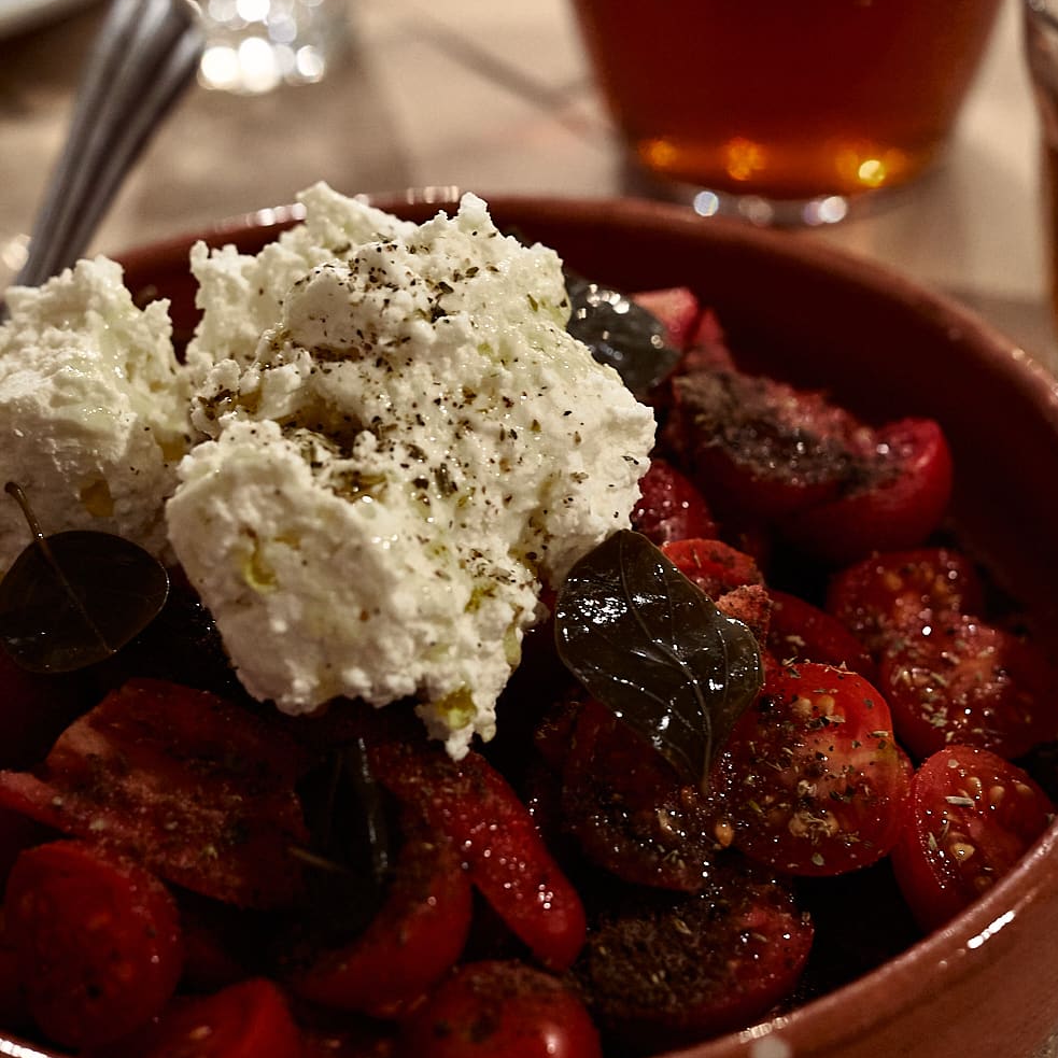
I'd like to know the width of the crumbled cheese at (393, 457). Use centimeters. Roughly 6.1cm
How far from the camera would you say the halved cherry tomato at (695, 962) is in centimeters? Roughly 34.7cm
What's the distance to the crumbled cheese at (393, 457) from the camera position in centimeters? Roughly 36.0cm
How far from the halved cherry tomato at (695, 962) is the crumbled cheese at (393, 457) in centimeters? Roughly 7.2cm
